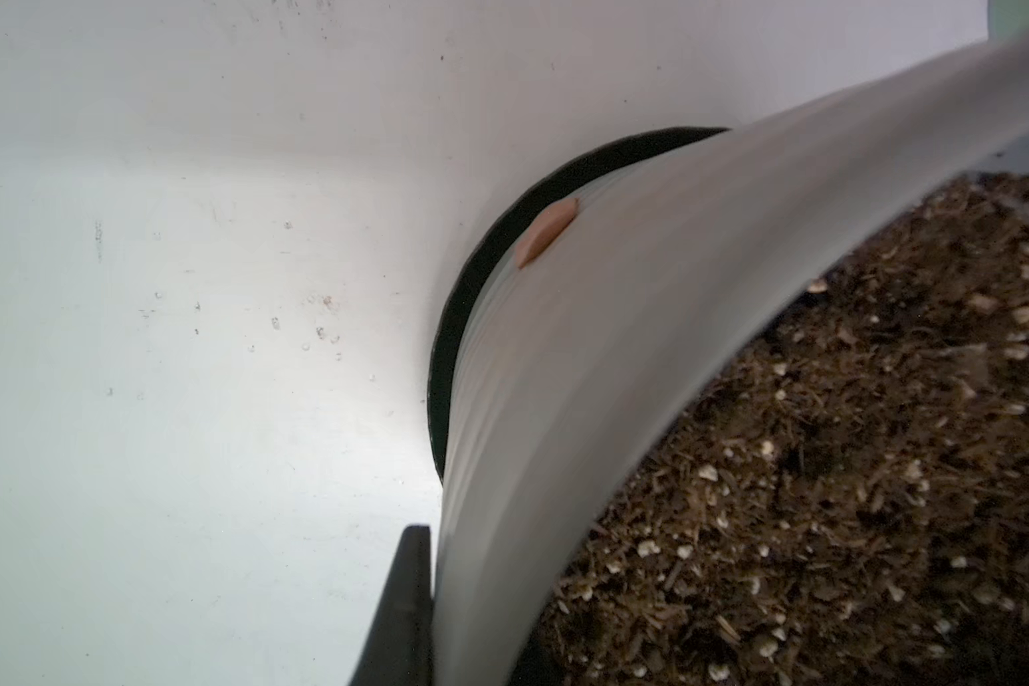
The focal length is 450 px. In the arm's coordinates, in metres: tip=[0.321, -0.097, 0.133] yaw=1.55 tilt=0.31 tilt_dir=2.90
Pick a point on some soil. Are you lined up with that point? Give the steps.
Soil: at (853, 533)
Spot straight below the gripper: (439, 358)
Gap right in the picture ≈ 0.114 m
Gap up in the picture ≈ -0.019 m
Picture right, in the arm's axes = (cos(yaw), sin(yaw)) = (cos(1.55), sin(1.55)) = (0.021, 1.000)
Picture up, in the arm's axes = (-sin(yaw), cos(yaw)) = (-1.000, 0.021)
Move = gap right · picture right + gap up · picture up = 0.114 · (0.021, 1.000) + (-0.019) · (-1.000, 0.021) = (0.021, 0.114) m
Target = tip + move = (0.321, -0.097) + (0.021, 0.114) = (0.342, 0.017) m
Distance to move = √(0.021² + 0.114²) = 0.116 m
Lined up (within 0.02 m)? 0.116 ≥ 0.02, so no
